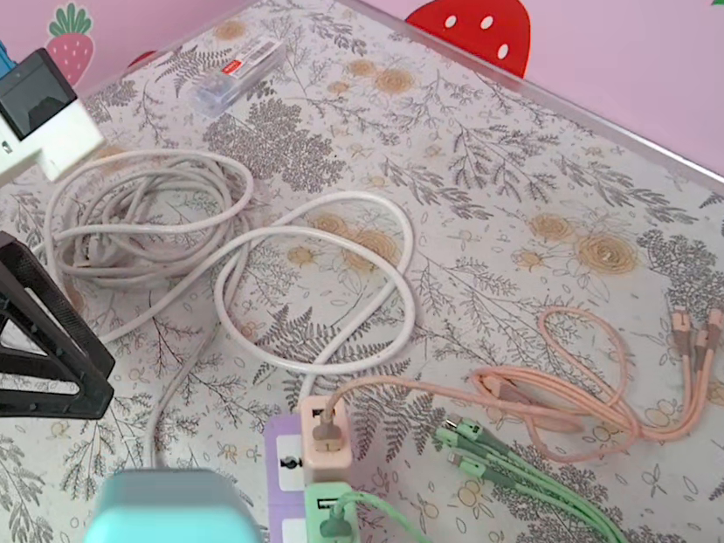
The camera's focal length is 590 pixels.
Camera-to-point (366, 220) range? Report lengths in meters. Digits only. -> 0.539
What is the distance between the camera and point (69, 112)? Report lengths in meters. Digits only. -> 0.227
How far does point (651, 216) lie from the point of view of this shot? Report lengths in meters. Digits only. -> 0.558
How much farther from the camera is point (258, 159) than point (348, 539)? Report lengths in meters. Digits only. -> 0.287
